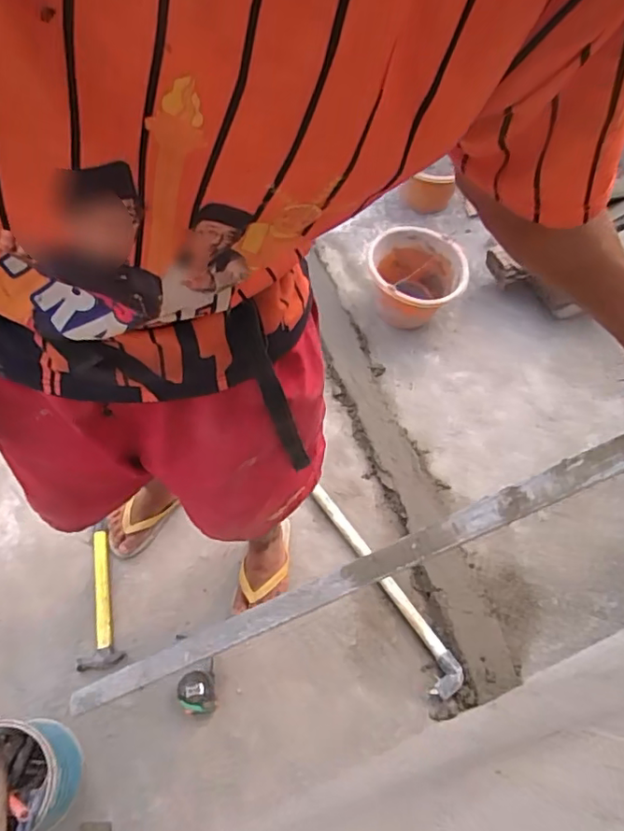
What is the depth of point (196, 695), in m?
1.077
